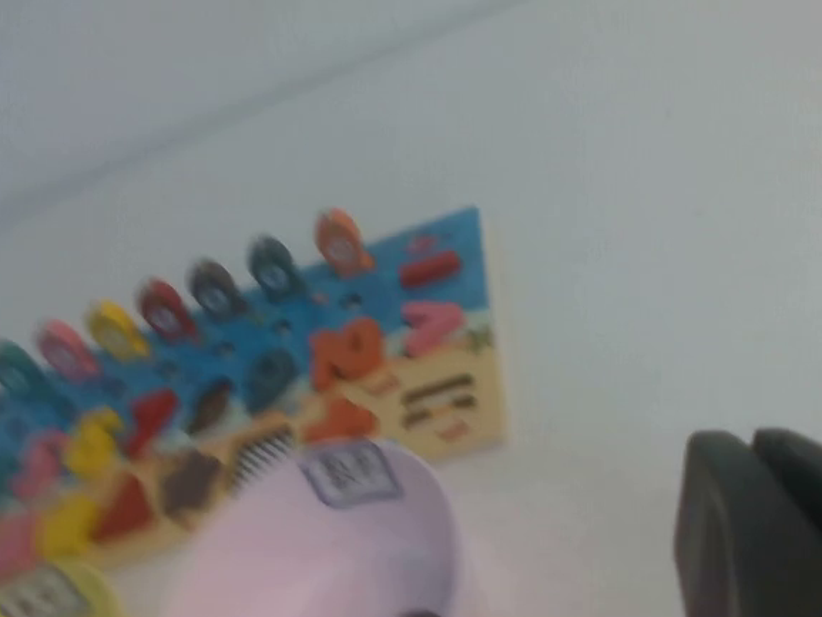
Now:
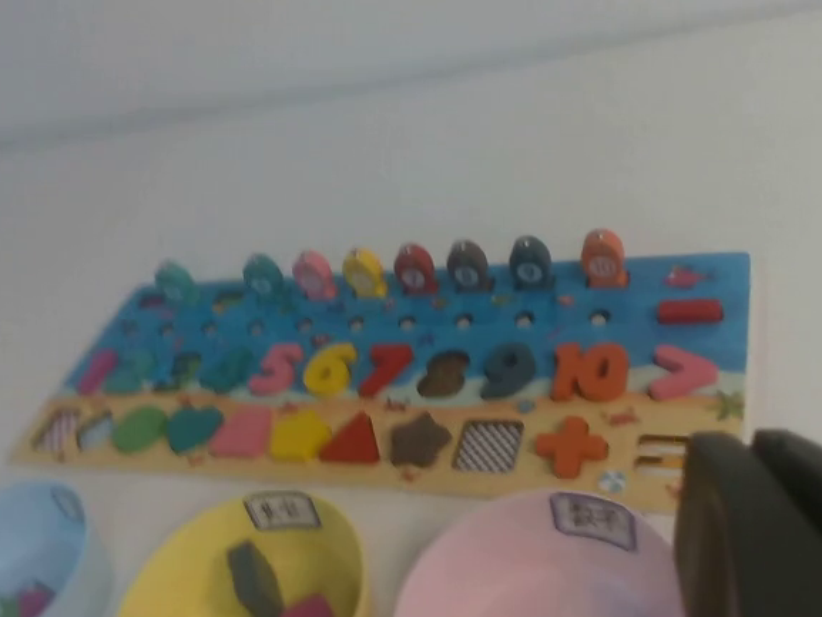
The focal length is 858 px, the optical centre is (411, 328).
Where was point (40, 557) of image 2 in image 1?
out of view
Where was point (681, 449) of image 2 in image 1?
[448, 395]
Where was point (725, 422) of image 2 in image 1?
[480, 355]
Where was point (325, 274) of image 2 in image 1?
[75, 344]
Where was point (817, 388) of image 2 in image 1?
[556, 296]
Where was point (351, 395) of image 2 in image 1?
[118, 462]
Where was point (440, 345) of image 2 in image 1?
[202, 379]
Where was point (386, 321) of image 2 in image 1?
[146, 376]
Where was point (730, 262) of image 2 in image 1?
[461, 217]
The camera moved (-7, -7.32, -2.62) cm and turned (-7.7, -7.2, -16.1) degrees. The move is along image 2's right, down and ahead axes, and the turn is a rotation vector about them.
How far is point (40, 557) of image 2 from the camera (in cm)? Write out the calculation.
Same point in image 1: out of view, so can't triangulate
Estimated depth ≈ 49.7 cm
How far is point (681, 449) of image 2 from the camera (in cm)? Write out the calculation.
Same point in image 1: (448, 395)
Lens distortion: small
Corrected for the turn = (448, 395) rotated by (7.7, 7.2, 16.1) degrees = (552, 304)
Shift in y = 304 - 449 = -145 px
Pixels from centre = 304 - 328 = -24 px
Depth = (focal length · move down - pixels from centre · move ahead) / shift = (858 · (-7.32) - (-24) · (-2.62)) / (-145) = (-6280.56 - 62.88) / (-145) = -6343.44 / (-145) = 43.7 cm
